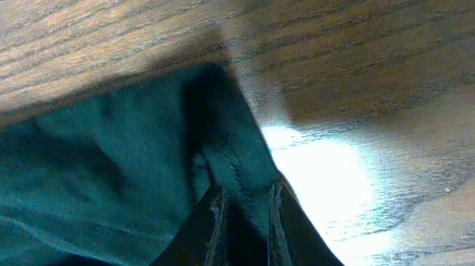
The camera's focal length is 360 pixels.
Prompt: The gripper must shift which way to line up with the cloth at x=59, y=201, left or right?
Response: left

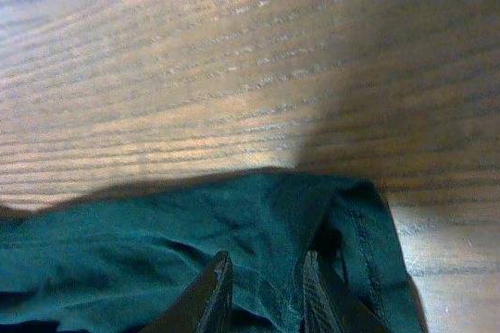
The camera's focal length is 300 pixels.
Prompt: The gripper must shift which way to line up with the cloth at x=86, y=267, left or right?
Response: left

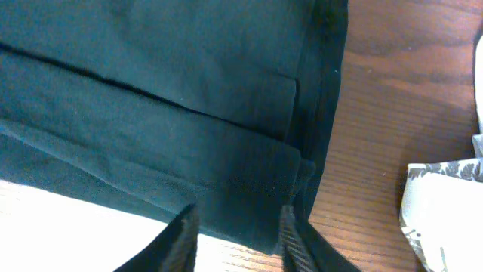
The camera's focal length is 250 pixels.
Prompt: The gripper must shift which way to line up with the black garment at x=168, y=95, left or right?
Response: left

